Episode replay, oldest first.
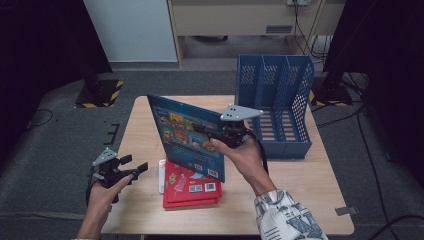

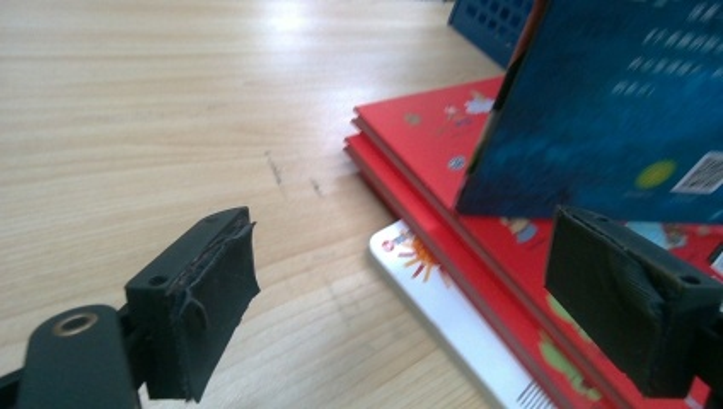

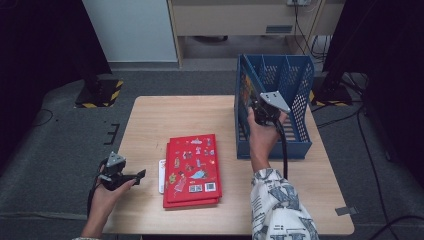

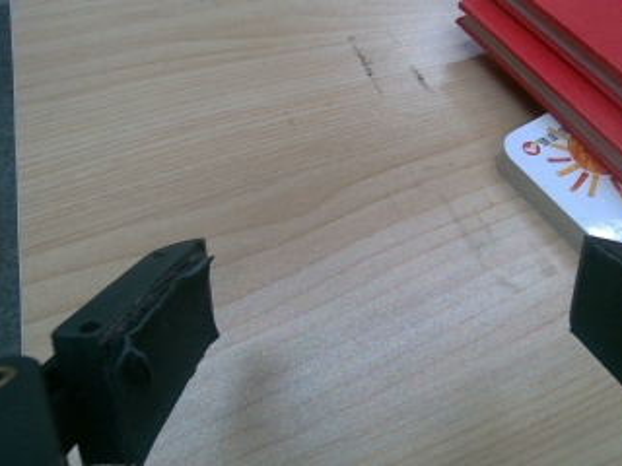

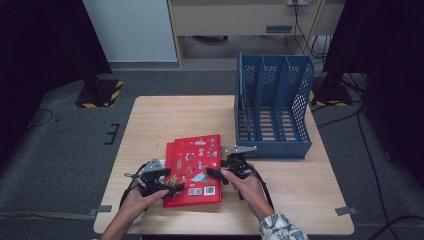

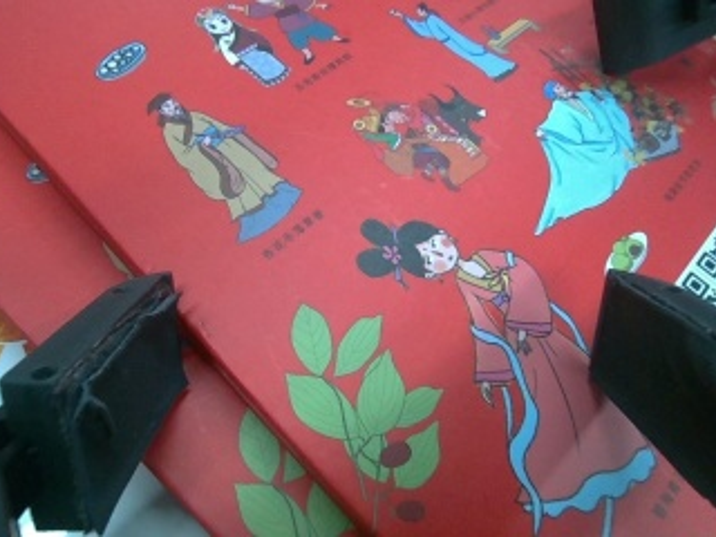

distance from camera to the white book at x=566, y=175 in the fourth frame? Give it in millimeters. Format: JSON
{"answer_mm": 145}
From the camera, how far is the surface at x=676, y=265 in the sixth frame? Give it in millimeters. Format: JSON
{"answer_mm": 117}
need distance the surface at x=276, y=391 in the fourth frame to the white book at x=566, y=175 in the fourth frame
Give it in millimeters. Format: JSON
{"answer_mm": 125}
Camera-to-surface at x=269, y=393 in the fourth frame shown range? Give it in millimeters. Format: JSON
{"answer_mm": 126}
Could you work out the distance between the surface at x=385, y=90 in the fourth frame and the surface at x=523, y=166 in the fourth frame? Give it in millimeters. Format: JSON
{"answer_mm": 70}
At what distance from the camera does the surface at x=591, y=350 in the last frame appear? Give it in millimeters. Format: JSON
{"answer_mm": 95}
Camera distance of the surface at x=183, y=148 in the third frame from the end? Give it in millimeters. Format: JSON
{"answer_mm": 174}
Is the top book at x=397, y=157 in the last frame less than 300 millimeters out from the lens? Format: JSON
{"answer": true}
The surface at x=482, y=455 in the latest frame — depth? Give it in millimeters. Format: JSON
{"answer_mm": 86}
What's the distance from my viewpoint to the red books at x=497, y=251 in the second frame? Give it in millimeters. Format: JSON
{"answer_mm": 187}
